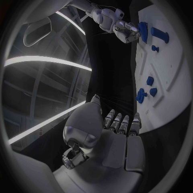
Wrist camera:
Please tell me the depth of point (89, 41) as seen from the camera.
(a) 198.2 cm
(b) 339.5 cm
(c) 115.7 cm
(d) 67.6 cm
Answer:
c
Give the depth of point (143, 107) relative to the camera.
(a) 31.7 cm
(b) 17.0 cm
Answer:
b
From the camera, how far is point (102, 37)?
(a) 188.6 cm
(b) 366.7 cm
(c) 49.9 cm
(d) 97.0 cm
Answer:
d
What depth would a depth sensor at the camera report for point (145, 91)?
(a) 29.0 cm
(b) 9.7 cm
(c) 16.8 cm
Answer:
c
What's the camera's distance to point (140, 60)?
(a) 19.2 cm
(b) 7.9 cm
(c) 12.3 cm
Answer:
a
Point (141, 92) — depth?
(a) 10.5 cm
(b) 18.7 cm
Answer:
b
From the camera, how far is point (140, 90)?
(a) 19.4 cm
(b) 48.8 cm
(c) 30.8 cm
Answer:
a
